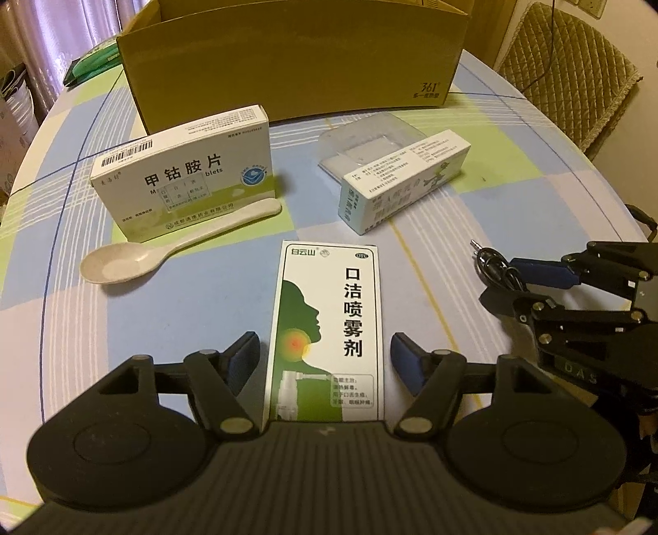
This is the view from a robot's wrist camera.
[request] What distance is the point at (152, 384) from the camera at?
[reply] 7.2cm.
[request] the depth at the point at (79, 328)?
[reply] 16.4cm.
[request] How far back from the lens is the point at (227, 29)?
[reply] 18.0cm.
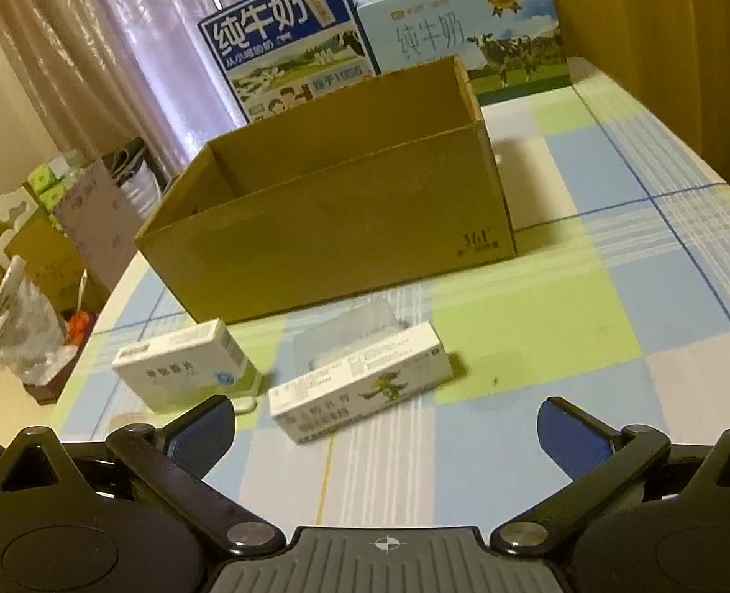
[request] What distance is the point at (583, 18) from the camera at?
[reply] 64.1cm.
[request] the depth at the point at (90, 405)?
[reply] 47.0cm.
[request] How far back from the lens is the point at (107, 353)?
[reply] 54.0cm.
